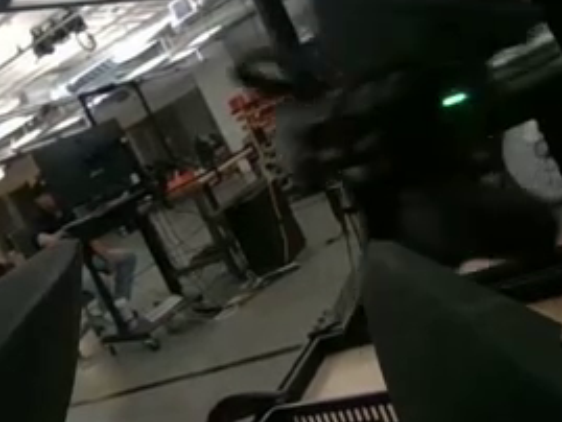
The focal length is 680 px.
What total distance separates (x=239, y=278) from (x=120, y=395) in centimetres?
137.6

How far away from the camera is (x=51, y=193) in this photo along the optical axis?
13.639ft

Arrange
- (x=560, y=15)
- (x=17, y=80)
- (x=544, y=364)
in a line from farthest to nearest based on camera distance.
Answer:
(x=17, y=80), (x=560, y=15), (x=544, y=364)

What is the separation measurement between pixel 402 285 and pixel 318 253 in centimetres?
478.8

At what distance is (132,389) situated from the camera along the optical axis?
150.98 inches

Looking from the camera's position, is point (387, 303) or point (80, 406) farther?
point (80, 406)

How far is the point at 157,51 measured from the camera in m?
4.991

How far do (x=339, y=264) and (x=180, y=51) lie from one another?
6.542ft

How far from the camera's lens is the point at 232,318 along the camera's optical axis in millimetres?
4279

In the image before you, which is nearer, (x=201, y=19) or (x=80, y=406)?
(x=80, y=406)

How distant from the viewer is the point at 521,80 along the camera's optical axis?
1000mm

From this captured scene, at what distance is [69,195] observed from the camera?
4239mm

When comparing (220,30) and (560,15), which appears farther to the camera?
(220,30)

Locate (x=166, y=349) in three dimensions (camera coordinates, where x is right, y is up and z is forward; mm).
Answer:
(-731, -866, 4256)

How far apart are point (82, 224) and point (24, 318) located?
4.353m

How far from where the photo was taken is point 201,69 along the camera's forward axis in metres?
5.036

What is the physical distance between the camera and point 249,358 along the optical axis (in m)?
3.539

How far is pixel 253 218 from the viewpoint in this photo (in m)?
4.832

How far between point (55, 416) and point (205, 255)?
494.5 cm

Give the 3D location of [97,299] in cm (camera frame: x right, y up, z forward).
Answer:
(-130.2, -62.8, 469.5)

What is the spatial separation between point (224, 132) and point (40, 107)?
4.584ft

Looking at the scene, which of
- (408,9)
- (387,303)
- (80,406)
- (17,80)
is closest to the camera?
(387,303)

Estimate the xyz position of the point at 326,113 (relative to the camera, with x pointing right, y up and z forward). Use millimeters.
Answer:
(22, 50, 353)
